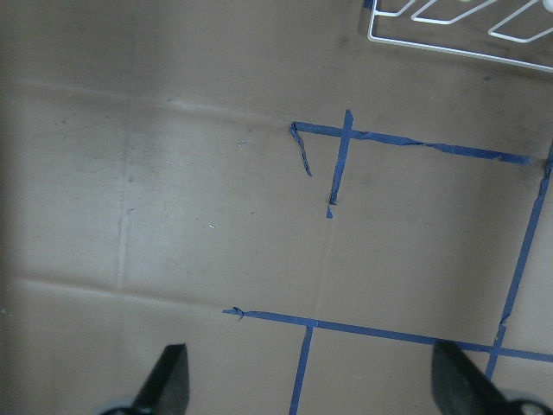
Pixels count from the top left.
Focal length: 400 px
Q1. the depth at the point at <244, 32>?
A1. 44.1 cm

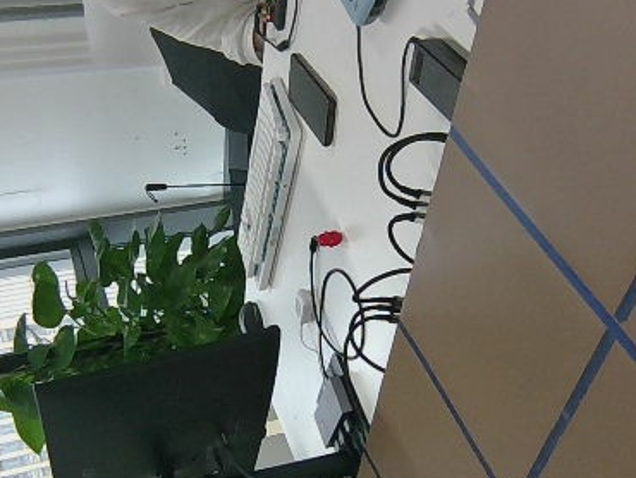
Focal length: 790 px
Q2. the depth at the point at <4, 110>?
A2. 351.1 cm

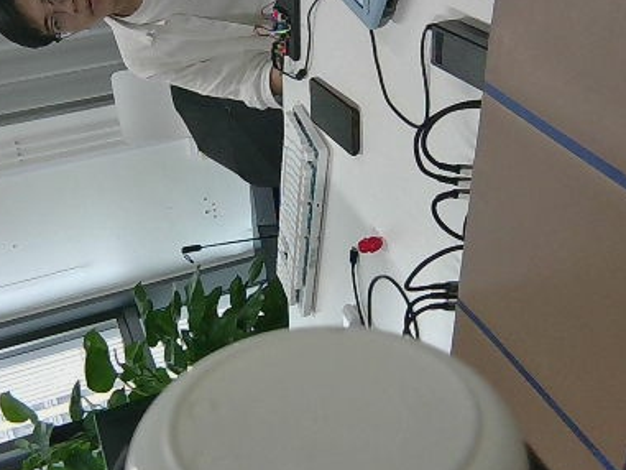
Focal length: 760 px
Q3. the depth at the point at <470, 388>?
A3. 12.5 cm

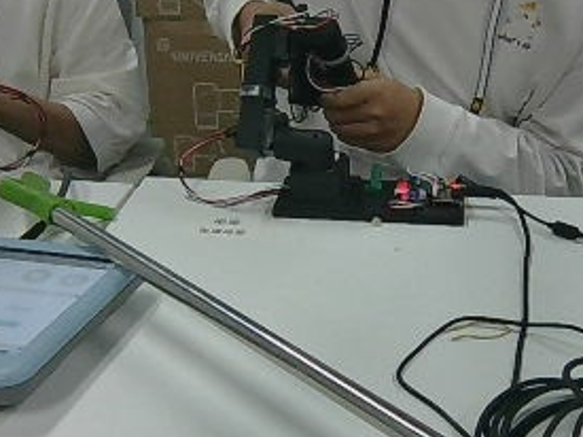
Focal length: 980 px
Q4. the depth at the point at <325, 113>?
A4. 111.9 cm

